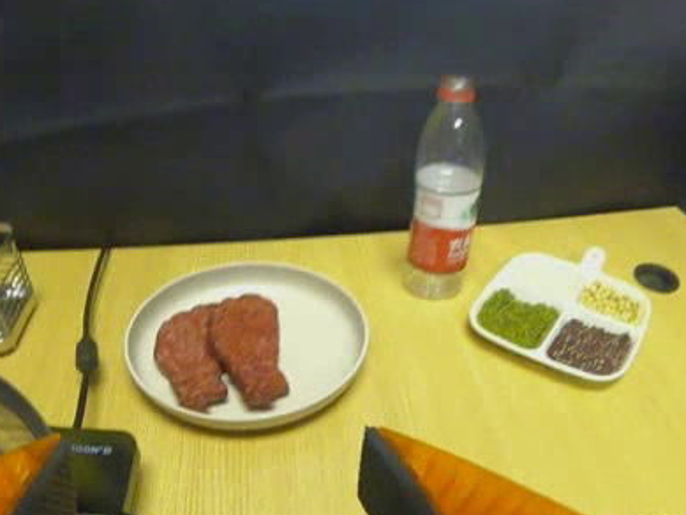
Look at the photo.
Which lies at a shorter distance from the camera: the plate at 328,321 or the point at 554,457?
the point at 554,457

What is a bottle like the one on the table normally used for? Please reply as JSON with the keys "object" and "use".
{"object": "bottle", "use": "holding drinks"}

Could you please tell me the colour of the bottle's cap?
Red

Quick one: depth of the bottle at 445,187 (inches)?
approximately 19 in

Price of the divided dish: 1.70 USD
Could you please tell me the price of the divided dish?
1.70 USD

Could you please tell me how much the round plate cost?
Can't tell from the photo

